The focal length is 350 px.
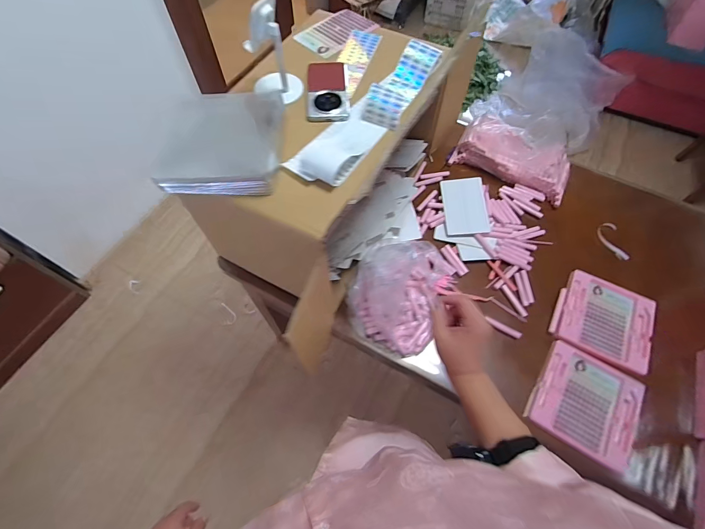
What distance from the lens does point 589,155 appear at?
2.302 metres

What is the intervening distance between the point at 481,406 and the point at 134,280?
1824mm

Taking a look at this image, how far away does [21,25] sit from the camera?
1339 millimetres

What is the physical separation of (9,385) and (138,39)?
1.619 metres

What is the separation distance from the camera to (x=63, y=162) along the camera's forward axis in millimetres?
1593

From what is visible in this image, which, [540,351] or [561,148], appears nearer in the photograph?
[540,351]

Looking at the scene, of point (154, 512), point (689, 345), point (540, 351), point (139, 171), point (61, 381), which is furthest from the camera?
point (139, 171)

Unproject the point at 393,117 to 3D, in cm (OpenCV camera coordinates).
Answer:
(7.5, -26.8, 63.6)

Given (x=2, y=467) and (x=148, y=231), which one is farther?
(x=148, y=231)

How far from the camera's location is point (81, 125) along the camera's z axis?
1.592 metres

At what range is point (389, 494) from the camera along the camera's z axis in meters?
0.341

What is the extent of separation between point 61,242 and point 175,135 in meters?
0.738

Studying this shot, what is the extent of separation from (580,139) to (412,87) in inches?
80.22

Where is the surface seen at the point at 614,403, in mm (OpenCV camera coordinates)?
(564, 299, 749)

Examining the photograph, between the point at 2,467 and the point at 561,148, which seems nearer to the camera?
the point at 561,148

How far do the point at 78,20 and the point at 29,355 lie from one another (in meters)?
1.445

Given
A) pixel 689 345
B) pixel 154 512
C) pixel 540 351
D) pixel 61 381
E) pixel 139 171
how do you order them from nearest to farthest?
pixel 540 351 → pixel 689 345 → pixel 154 512 → pixel 61 381 → pixel 139 171

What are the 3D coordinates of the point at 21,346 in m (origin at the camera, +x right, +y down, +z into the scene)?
(-1.452, 0.359, 1.529)

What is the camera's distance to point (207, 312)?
1.725 metres

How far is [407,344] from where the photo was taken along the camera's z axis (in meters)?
0.776

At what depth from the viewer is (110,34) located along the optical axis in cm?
148.8

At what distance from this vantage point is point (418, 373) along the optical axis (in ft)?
2.601

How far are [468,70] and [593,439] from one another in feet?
3.002
